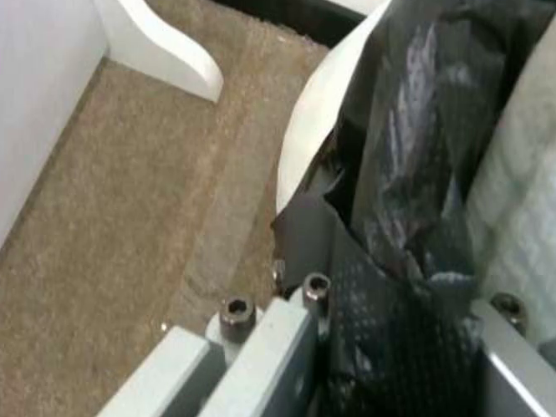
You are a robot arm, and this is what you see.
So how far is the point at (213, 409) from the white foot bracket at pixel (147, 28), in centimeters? ~42.5 centimeters
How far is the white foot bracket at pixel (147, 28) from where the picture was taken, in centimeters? ~43.9 centimeters
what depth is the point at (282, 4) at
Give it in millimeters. ~492 millimeters
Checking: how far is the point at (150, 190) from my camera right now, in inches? ~17.4 inches
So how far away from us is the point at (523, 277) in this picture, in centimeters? ~10.4 centimeters
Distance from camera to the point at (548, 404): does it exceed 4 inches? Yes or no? no
